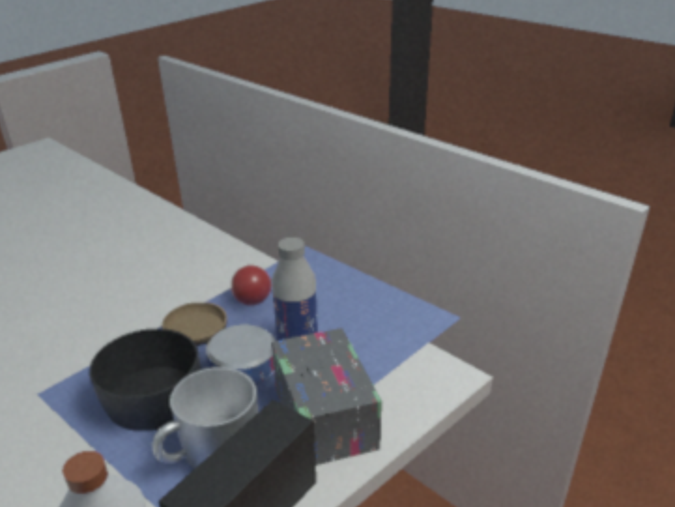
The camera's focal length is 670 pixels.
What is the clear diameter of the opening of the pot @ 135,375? about 117 millimeters
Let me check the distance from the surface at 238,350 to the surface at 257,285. about 131 millimeters
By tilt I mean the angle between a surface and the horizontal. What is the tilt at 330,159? about 90°
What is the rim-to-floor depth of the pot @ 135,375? about 55 millimeters
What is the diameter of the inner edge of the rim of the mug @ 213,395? about 83 millimeters
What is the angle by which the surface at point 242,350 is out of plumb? about 90°
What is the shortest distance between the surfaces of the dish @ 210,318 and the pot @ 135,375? about 32 millimeters
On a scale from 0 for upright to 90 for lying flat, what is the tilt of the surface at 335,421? about 1°
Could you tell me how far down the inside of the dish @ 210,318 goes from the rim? about 13 millimeters
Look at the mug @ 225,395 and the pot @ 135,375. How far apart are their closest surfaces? about 14 millimeters
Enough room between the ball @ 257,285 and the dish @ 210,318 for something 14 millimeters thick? yes
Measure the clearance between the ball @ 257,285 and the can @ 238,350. about 67 millimeters
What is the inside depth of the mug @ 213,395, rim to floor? about 66 millimeters
